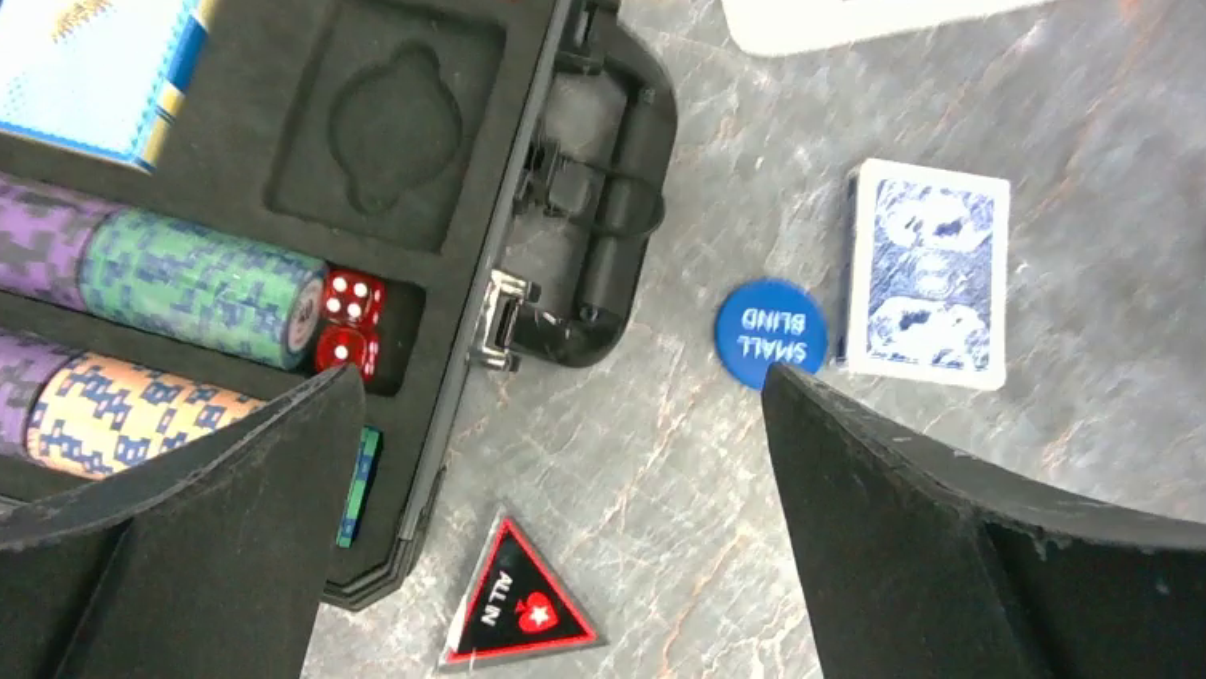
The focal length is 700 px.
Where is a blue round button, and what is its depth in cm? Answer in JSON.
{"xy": [771, 319], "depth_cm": 29.7}
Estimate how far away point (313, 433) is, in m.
0.119
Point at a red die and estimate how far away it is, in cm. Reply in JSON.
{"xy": [354, 293], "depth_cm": 24.4}
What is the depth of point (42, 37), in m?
0.238
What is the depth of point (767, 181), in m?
0.310
